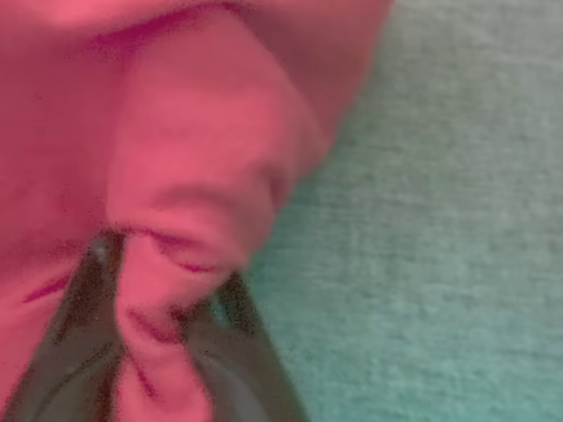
| camera range to the point at <491, 152> | 116 millimetres |
| the point at <325, 360> distance to camera | 96 millimetres |
| the point at <474, 373> observed depth | 97 millimetres |
